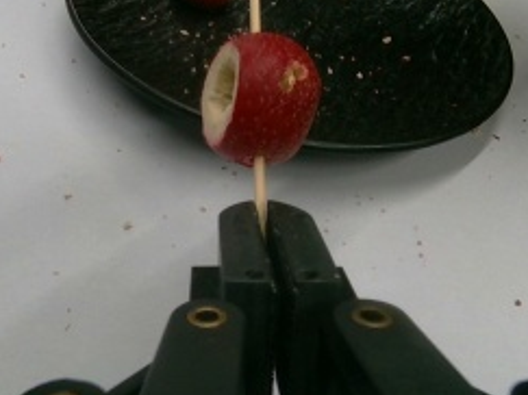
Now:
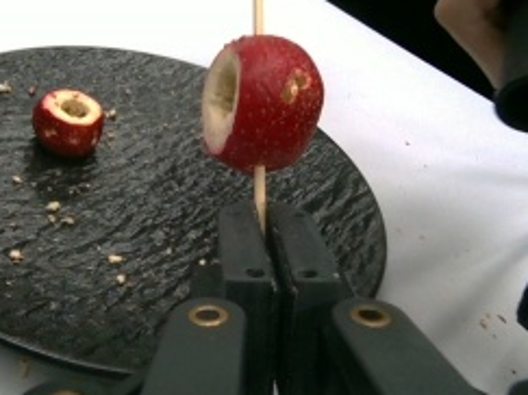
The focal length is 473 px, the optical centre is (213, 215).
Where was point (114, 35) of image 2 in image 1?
out of view
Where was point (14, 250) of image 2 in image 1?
hidden
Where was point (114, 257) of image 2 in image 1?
hidden
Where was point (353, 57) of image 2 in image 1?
out of view
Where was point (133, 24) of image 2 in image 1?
out of view
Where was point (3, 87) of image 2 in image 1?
out of view
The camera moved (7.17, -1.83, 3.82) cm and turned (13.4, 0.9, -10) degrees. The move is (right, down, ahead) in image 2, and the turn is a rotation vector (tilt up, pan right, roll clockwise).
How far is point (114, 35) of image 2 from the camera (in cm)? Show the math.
Match in image 1: out of view, so can't triangulate
Estimated depth ≈ 34.2 cm
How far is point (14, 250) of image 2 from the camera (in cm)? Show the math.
Match in image 1: hidden, so can't triangulate
Estimated depth ≈ 15.8 cm
